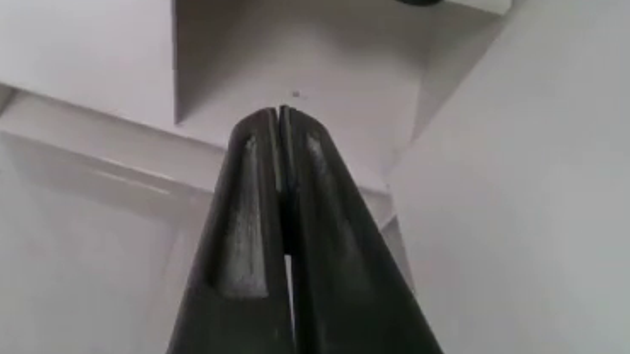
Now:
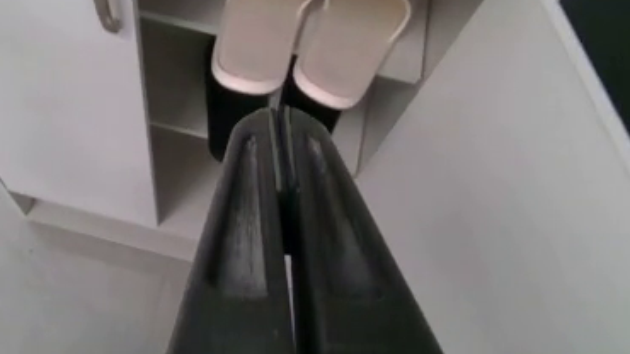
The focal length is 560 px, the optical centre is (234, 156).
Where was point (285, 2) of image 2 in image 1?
out of view
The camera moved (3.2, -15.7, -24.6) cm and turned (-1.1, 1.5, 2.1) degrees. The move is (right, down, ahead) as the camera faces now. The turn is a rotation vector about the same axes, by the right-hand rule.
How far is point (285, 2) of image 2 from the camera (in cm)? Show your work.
In image 1: out of view, so can't triangulate
Depth by eye ≈ 59.3 cm
